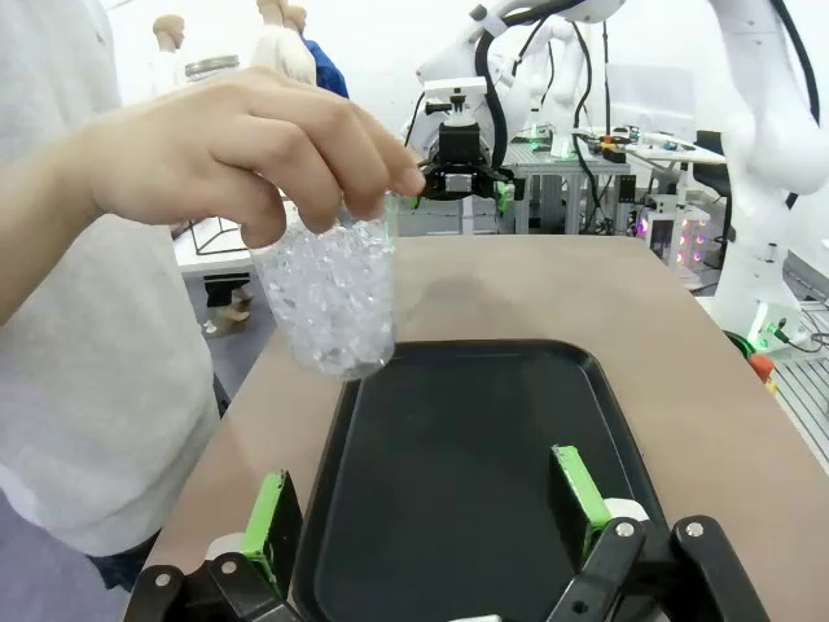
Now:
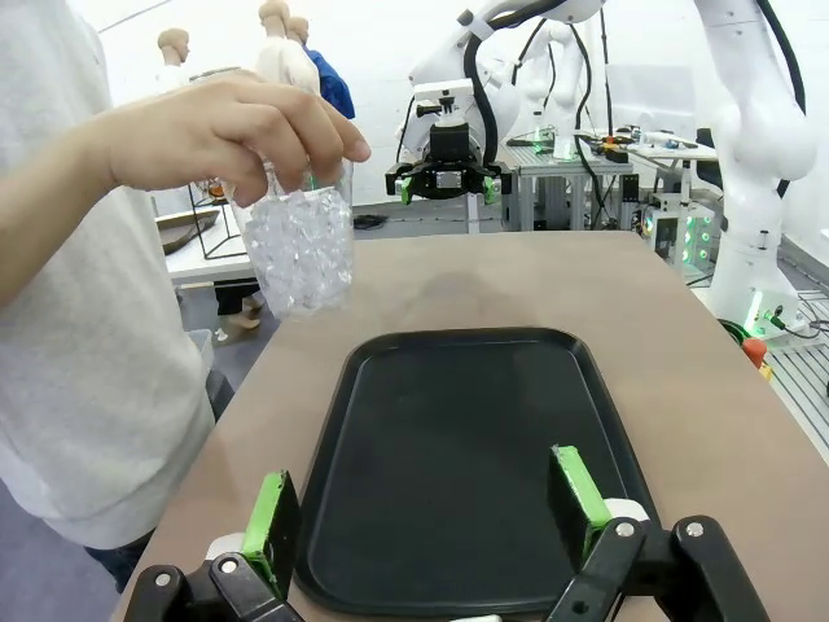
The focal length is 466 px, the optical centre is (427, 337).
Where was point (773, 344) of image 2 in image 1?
[776, 357]
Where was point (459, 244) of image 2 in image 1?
[461, 246]
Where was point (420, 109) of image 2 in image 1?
[429, 107]
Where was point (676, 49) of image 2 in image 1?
[676, 50]
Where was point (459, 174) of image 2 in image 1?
[469, 177]
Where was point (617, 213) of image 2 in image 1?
[612, 212]
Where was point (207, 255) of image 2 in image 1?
[199, 250]
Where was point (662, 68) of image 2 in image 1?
[663, 69]
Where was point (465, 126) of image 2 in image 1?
[475, 126]
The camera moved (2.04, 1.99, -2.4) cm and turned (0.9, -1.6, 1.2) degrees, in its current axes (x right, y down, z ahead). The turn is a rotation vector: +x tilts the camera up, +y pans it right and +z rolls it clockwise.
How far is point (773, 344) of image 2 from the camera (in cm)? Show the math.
Same point in image 1: (776, 357)
Lens distortion: too large to triangulate
Estimated depth: about 66.9 cm
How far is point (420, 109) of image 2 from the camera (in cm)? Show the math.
Same point in image 1: (429, 107)
Lens distortion: too large to triangulate
Estimated depth: about 57.8 cm
